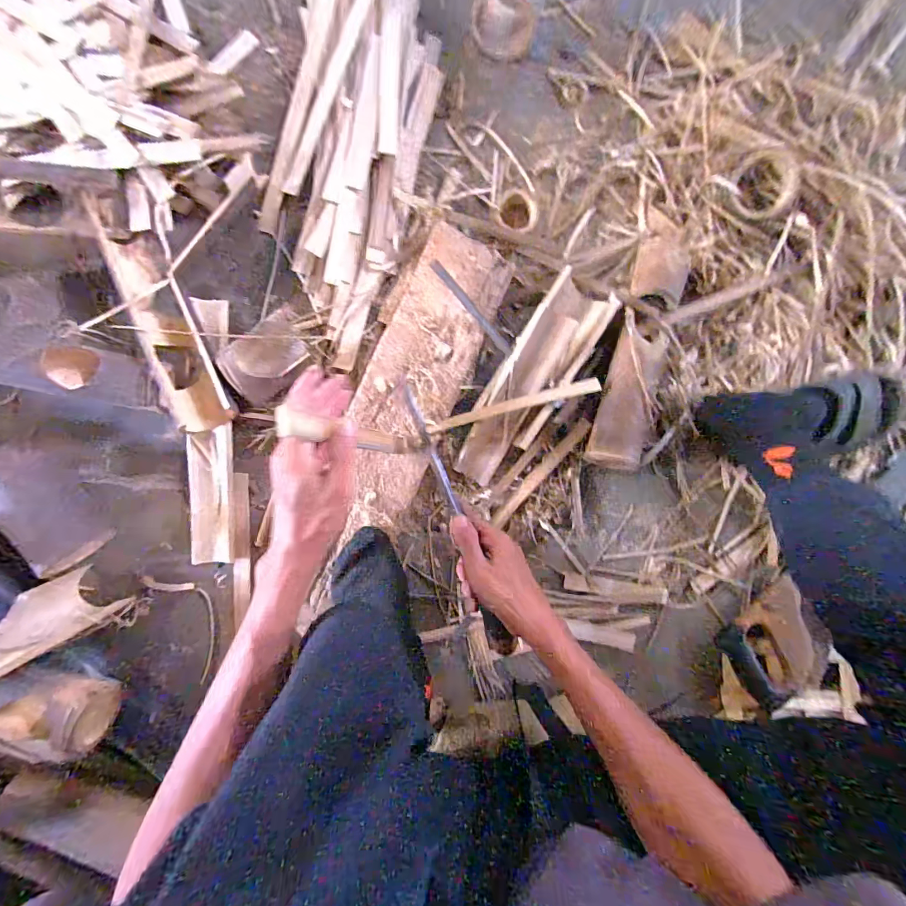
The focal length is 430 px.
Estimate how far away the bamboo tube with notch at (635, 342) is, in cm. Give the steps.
Endpoints: (673, 222), (609, 467)
Physical span ≈ 34.2 cm
Span in the image = √((673 − 609)² + (467 − 222)²) = 253 px
Depth = focal length × physical span ÷ span in the image = 430 × 34.2 ÷ 253 = 58.1 cm
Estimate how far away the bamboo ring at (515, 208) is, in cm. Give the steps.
Endpoints: (518, 189), (518, 232)
Physical span ≈ 6.1 cm
Span in the image = 232 − 189 = 43 px
Depth = focal length × physical span ÷ span in the image = 430 × 6.1 ÷ 43 = 61.0 cm
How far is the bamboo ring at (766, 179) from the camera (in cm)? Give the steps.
Endpoints: (765, 147), (765, 220)
Physical span ≈ 9.6 cm
Span in the image = 220 − 147 = 73 px
Depth = focal length × physical span ÷ span in the image = 430 × 9.6 ÷ 73 = 56.5 cm
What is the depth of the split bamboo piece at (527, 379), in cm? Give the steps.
Endpoints: (581, 294), (464, 474)
Physical span ≈ 28.3 cm
Span in the image = √((581 − 464)² + (474 − 294)²) = 215 px
Depth = focal length × physical span ÷ span in the image = 430 × 28.3 ÷ 215 = 56.6 cm
